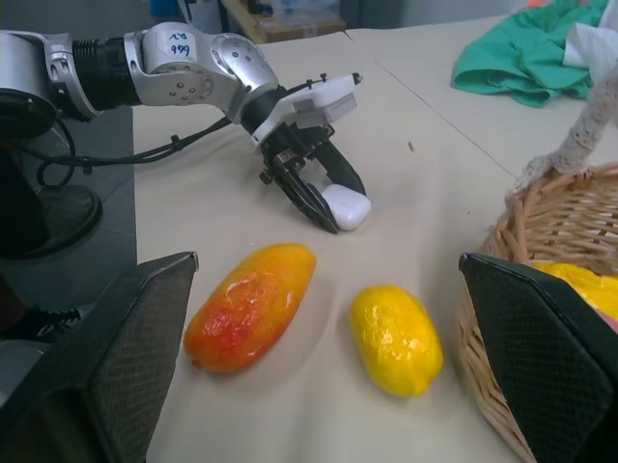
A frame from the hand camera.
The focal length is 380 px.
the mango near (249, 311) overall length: 10.7 cm.
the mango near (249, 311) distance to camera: 22.9 cm.
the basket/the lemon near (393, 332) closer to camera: The lemon.
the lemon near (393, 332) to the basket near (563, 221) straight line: 15.0 cm.
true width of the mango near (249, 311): 5.0 cm.
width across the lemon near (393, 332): 4.7 cm.
